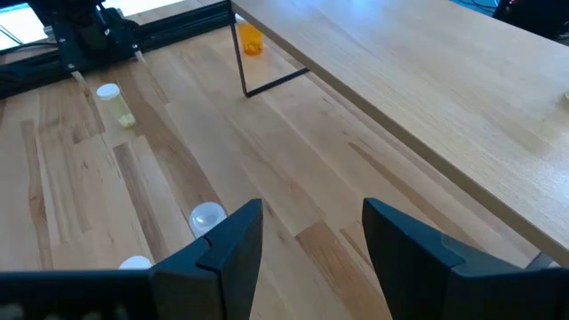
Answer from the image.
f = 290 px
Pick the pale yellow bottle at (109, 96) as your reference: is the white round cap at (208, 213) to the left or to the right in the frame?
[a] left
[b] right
b

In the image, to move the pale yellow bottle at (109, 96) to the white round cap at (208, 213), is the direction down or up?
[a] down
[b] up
a

